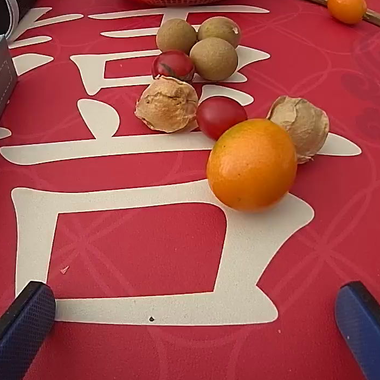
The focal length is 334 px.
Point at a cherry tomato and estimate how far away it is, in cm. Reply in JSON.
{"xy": [220, 117], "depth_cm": 14.3}
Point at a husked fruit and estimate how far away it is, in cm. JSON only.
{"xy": [298, 128], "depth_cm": 13.2}
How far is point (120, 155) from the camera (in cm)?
15.1
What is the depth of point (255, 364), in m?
0.10
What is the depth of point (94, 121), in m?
0.17
